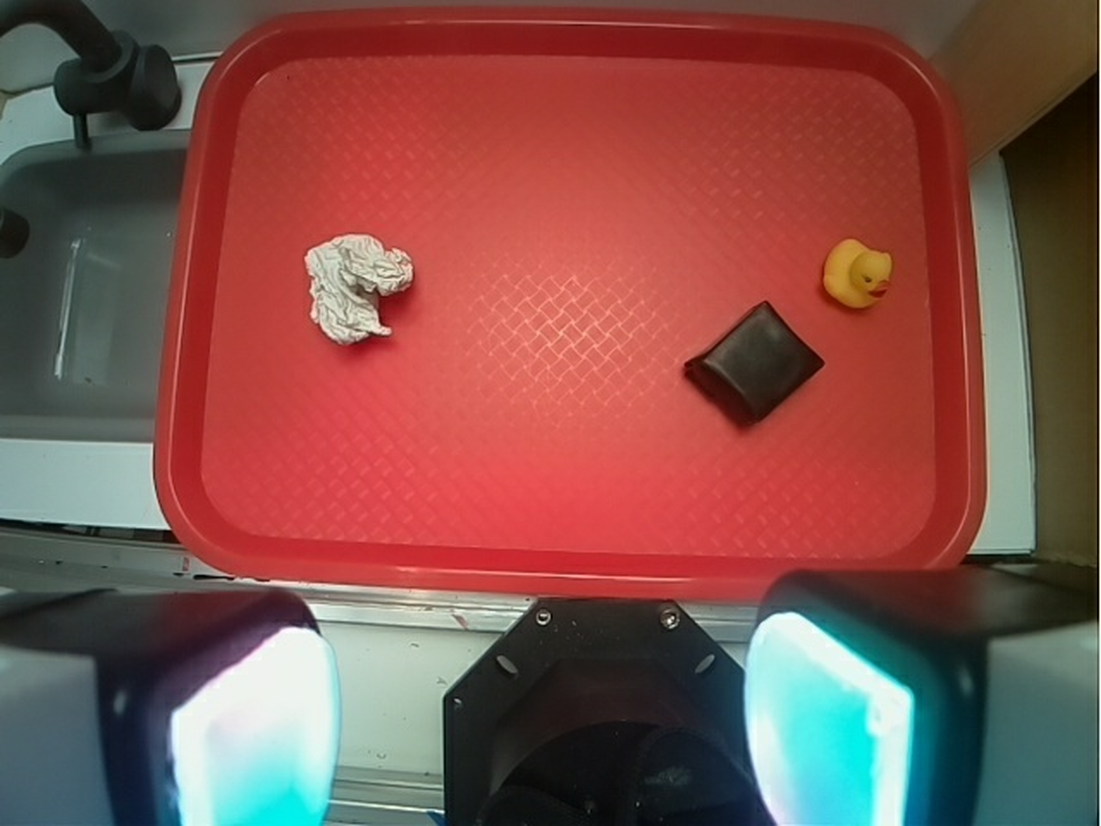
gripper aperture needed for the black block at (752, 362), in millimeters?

51 millimeters

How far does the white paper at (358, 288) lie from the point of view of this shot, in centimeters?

27.7 centimeters

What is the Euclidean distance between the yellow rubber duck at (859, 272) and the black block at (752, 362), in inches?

2.9 inches

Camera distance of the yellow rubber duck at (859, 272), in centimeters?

27.6 centimeters

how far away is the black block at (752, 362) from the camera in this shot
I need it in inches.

10.7 inches

